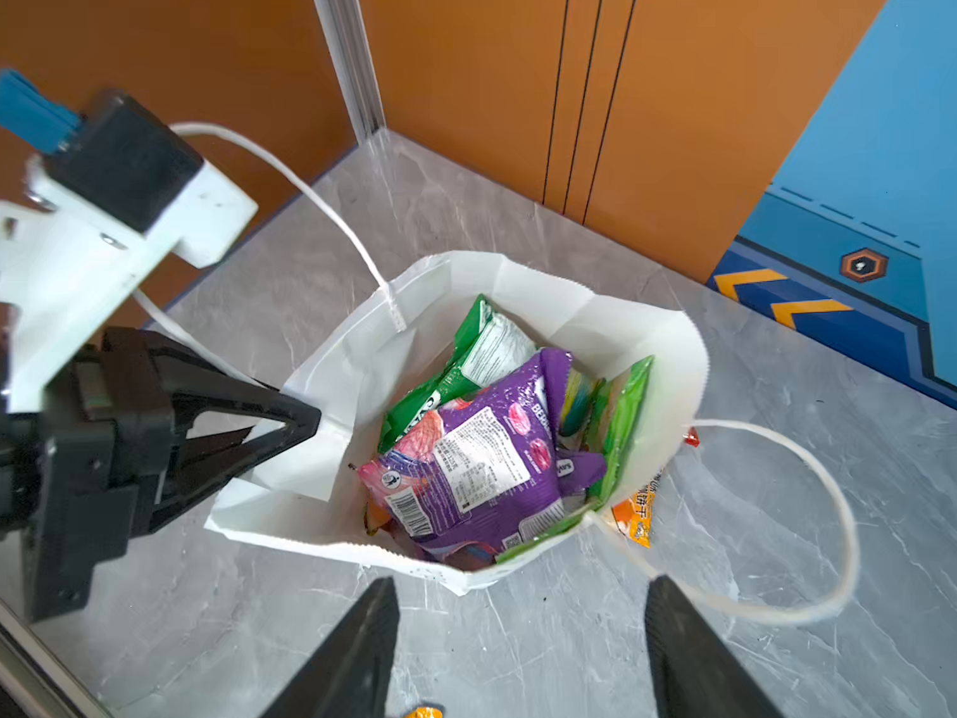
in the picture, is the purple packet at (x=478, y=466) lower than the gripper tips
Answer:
no
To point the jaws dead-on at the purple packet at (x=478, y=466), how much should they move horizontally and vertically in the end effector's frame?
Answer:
left by 2.4 cm, down by 9.8 cm
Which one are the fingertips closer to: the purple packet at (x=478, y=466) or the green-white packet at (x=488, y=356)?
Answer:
purple packet
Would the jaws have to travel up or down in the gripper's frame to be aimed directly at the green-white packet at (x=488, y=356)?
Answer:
down
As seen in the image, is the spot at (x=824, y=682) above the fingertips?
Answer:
no
